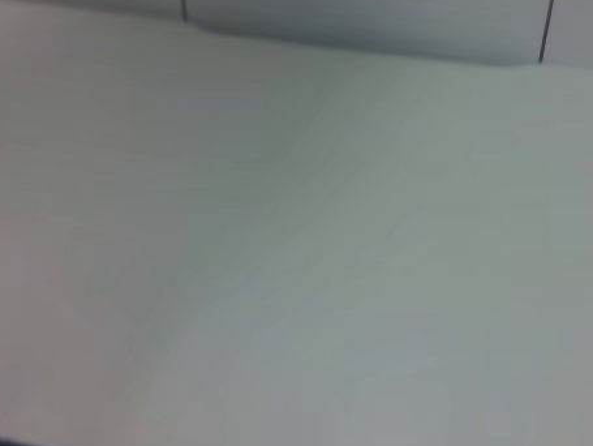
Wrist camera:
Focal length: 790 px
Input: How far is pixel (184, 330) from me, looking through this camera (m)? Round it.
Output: Estimated at 0.48 m.
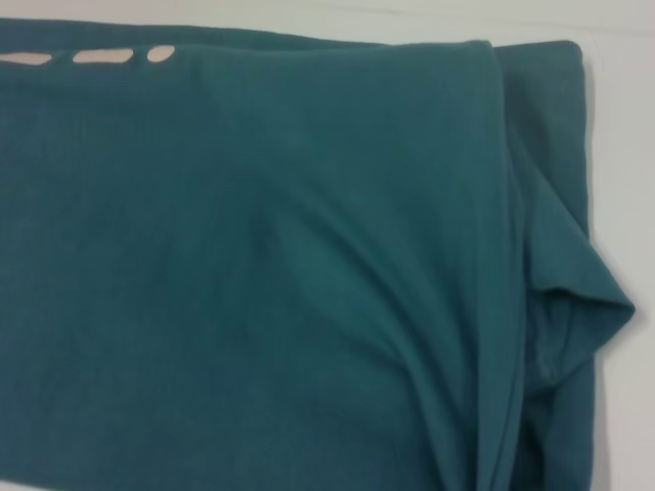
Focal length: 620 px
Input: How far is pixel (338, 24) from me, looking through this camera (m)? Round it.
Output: Estimated at 0.37 m.
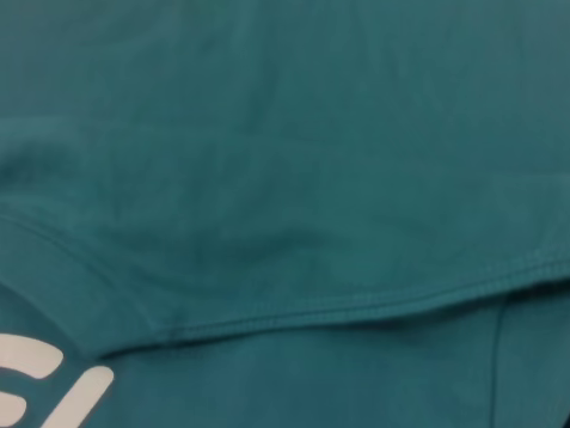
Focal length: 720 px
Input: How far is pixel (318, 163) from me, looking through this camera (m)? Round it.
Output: Estimated at 0.29 m.
